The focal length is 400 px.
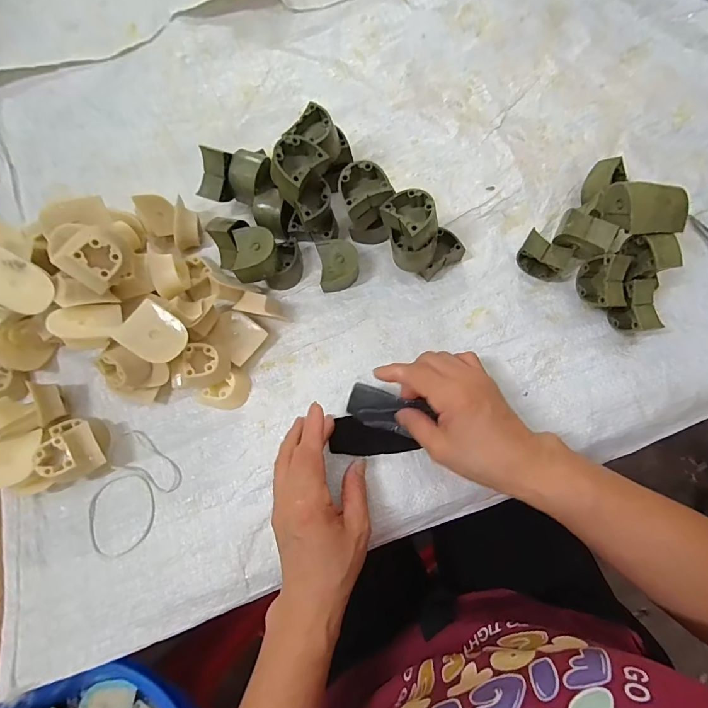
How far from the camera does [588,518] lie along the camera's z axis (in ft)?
0.86

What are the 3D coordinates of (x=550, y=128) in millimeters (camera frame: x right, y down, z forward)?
(222, -252, 438)

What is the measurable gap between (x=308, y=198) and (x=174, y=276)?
146 mm

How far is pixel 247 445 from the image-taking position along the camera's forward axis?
0.38 metres

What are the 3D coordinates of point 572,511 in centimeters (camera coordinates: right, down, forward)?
(15.5, 11.1, 26.6)

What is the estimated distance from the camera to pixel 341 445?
37.2 centimetres

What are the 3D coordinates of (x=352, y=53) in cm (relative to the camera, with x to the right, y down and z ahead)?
(0.1, -35.8, 49.1)

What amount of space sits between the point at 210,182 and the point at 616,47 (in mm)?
498

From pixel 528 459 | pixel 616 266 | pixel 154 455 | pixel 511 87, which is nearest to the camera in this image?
pixel 528 459

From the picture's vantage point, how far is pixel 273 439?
0.38m

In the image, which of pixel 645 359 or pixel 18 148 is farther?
pixel 18 148

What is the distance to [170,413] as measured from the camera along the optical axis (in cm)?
40.0

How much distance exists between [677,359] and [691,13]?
0.40 m

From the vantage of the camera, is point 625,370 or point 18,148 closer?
point 625,370

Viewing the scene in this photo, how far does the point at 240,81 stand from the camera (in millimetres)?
484

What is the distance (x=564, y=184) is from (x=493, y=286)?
0.14m

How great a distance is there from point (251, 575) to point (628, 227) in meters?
0.45

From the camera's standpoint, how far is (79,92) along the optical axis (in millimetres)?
508

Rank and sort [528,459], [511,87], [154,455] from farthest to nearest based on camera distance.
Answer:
[511,87] → [154,455] → [528,459]

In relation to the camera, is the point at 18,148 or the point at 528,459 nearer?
the point at 528,459

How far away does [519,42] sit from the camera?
0.47 m

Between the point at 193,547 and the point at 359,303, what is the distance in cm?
26.9

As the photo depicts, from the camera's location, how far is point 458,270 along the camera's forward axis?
408 mm
